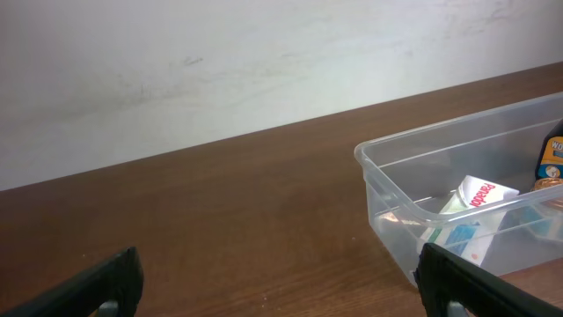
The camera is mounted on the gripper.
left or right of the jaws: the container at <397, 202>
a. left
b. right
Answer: b.
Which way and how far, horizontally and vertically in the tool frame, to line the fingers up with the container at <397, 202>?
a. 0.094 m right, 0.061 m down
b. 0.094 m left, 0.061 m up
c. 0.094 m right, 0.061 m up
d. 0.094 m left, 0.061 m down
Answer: a.
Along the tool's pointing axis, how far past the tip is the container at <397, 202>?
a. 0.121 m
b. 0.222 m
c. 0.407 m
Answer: a.
